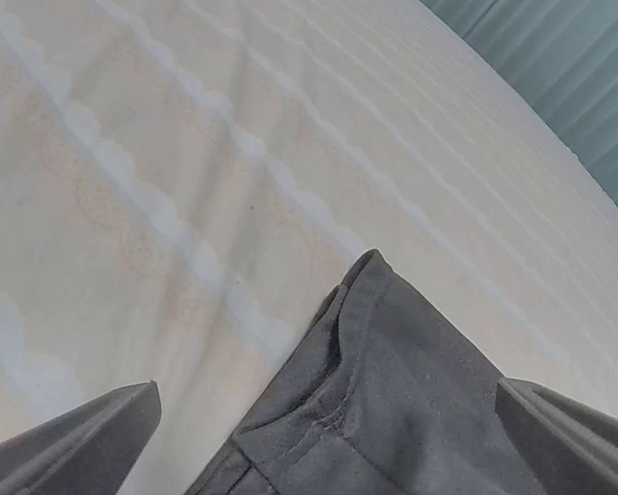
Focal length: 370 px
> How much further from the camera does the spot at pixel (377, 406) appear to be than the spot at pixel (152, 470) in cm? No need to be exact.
Around 5 cm, I think.
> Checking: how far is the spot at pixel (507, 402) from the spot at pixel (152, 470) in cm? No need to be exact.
Somewhere around 11 cm.
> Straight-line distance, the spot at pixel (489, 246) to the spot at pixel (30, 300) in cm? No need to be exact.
Best guess: 31 cm.
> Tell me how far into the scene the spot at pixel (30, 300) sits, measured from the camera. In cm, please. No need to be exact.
The spot at pixel (30, 300) sits about 11 cm away.
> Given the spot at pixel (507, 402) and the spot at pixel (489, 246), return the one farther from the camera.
Farther: the spot at pixel (489, 246)
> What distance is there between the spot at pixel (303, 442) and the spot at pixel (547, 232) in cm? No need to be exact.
It comes to 42 cm.
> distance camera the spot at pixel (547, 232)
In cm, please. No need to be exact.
Roughly 41 cm.
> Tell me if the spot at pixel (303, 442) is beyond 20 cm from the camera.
no
